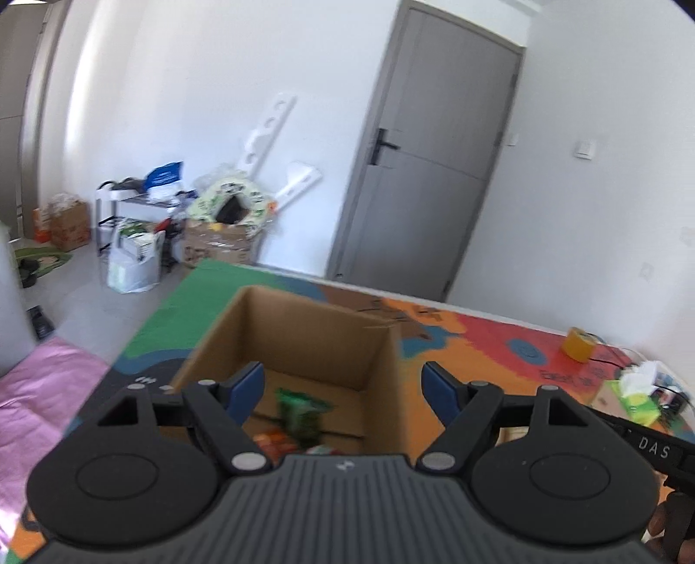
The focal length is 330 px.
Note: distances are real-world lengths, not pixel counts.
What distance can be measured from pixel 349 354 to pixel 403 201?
1716 millimetres

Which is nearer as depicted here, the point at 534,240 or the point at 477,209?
the point at 534,240

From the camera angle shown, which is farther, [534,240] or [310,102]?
[310,102]

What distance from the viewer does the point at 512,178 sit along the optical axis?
5.174 ft

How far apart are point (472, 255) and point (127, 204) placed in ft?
7.46

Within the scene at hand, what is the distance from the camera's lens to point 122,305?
142.3 centimetres

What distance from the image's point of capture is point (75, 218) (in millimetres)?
1643

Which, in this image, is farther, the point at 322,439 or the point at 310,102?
the point at 310,102

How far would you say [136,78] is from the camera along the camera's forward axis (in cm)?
141.1

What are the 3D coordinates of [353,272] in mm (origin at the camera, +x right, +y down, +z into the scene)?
(57, -121, 2087)

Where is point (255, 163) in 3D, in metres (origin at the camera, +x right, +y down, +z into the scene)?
(-0.503, -0.719, 1.677)

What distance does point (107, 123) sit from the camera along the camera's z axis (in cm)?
152.2

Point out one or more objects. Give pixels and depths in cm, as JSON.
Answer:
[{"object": "colourful tabletop", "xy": [478, 338], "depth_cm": 55.2}, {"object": "open cardboard box", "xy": [313, 329], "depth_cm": 31.8}, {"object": "green snack packet", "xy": [304, 412], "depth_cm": 25.8}]

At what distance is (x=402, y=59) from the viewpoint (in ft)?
4.92

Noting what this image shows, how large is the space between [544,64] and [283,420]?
209.3 cm

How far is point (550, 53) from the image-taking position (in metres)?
1.16

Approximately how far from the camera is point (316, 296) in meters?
0.54

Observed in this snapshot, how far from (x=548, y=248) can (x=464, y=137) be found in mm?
914
